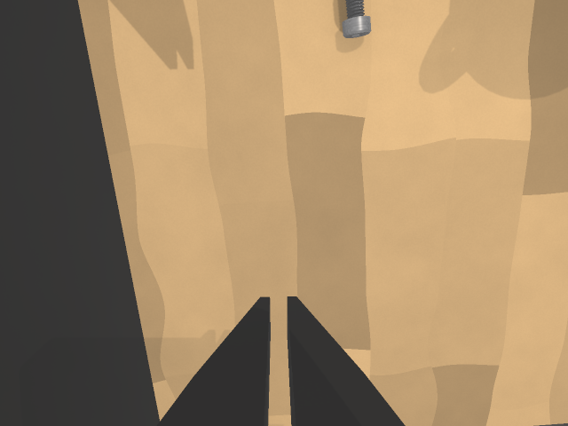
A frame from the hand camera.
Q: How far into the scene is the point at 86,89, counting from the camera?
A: Relative to the camera, the point at 86,89 sits at a depth of 16.9 cm.
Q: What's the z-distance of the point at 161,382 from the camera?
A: Along the camera's viewing axis, the point at 161,382 is 21.3 cm out.
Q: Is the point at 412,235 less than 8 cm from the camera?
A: no
